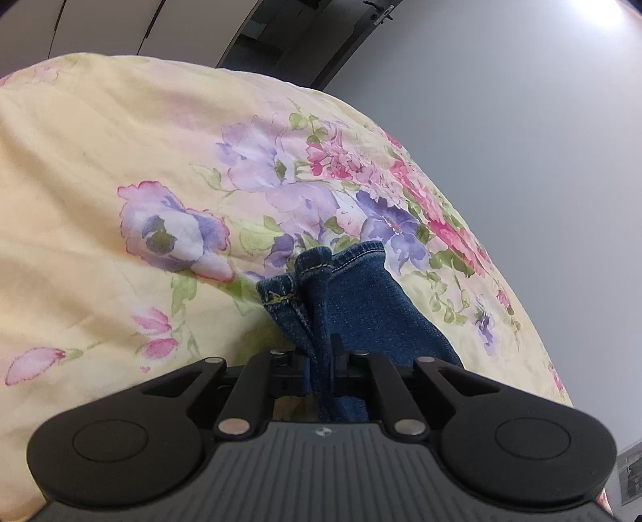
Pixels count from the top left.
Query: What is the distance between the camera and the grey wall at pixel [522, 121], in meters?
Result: 1.262 m
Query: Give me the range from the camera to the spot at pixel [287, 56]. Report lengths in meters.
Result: 1.830 m
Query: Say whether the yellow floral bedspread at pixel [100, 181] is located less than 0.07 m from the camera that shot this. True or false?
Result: false
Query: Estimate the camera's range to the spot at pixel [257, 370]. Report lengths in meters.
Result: 0.088 m
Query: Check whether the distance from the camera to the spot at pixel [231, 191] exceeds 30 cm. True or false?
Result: false
